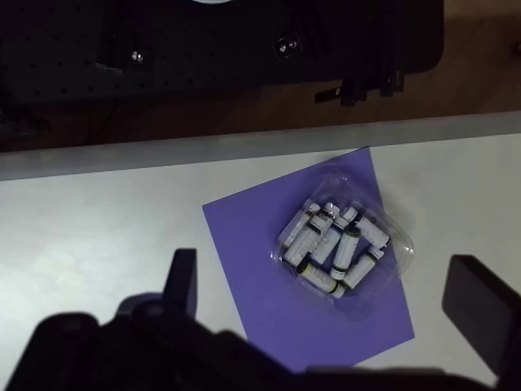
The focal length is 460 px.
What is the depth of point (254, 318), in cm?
68.7
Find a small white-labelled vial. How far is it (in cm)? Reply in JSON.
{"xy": [350, 237], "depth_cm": 65.6}
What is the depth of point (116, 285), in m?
0.636
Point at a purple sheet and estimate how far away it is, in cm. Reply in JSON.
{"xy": [308, 338], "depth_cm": 71.3}
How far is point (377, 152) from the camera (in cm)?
68.3
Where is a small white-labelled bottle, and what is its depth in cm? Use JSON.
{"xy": [319, 222], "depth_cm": 64.5}
